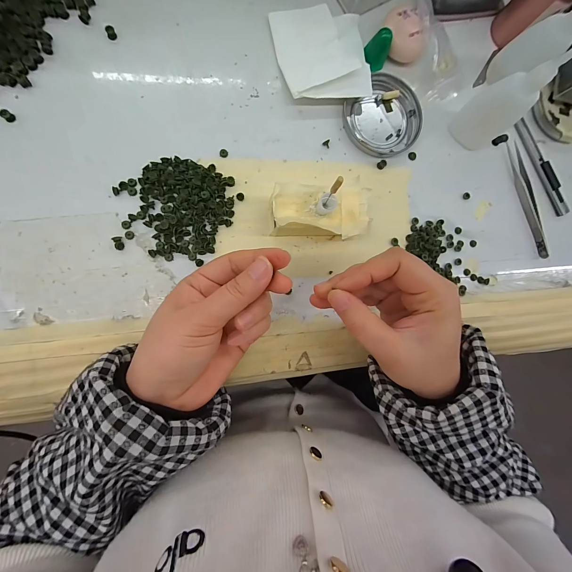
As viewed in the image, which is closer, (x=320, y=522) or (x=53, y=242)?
(x=320, y=522)

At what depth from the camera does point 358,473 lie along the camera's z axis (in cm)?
20.5

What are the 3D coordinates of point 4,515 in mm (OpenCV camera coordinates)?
(-198, 162, 193)

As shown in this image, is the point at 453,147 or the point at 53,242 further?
the point at 453,147

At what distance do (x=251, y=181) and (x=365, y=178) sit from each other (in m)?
0.111

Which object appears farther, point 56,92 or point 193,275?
point 56,92

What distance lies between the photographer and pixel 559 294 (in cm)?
29.3

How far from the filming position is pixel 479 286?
282 millimetres

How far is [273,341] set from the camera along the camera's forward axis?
9.77 inches

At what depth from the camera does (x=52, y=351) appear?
214mm

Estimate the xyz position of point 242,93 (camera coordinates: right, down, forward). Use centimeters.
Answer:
(-4.0, -17.7, 25.1)

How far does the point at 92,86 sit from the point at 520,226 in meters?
0.436

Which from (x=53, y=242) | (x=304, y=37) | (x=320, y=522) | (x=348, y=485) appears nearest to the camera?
(x=320, y=522)

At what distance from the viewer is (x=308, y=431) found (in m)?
0.244

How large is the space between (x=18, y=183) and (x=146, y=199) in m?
0.098

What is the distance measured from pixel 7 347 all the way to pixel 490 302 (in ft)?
1.411

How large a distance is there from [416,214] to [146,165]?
0.255m

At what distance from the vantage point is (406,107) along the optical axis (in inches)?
10.89

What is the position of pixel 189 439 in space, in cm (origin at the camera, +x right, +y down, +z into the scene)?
(-5.8, 9.2, 16.3)

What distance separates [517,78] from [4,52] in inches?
16.19

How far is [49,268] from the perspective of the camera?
219mm

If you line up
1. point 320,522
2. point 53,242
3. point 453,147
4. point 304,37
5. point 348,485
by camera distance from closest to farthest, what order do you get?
point 320,522 → point 348,485 → point 53,242 → point 304,37 → point 453,147

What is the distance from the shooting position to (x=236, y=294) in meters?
0.170
